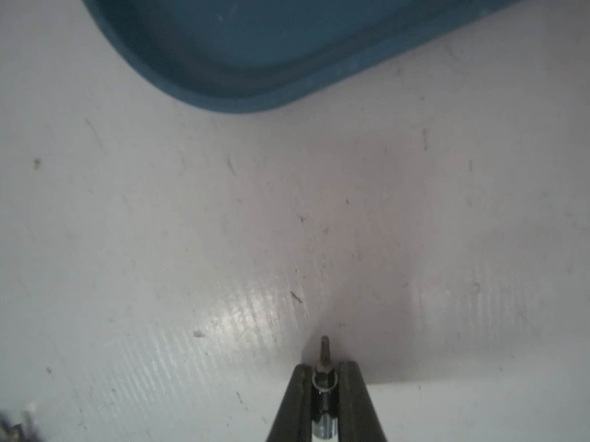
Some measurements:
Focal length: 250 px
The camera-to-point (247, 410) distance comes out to 4 inches.
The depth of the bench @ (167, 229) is 3 inches.
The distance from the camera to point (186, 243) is 3 inches.
